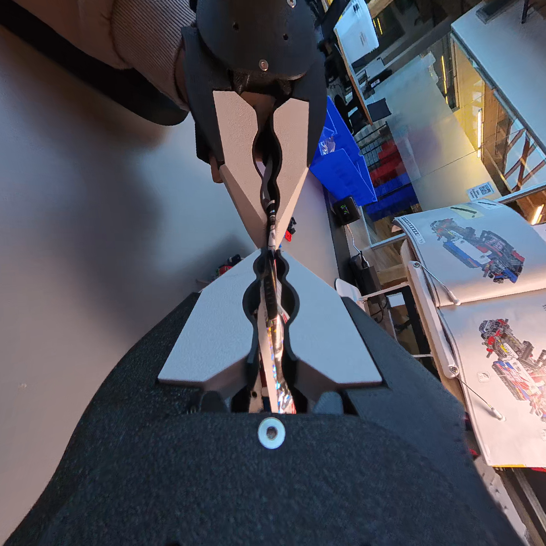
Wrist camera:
Q1. depth from camera for pixel column 43, row 287
(in centimetres)
A1. 14.8 cm

Q2. Relative to the camera, is pixel column 354, row 317 farther off than pixel column 267, row 304?
A2. no

Q3. Pixel column 324, row 379 — depth (centimetres)?
A3. 6.5 cm

Q4. Find the distance between pixel column 317, row 433 and the camera. (in centimetres)
A4. 5.0 cm

Q5. Can you tell how far pixel column 434, row 81 is from the camera (centimetres)?
A5. 435.2 cm

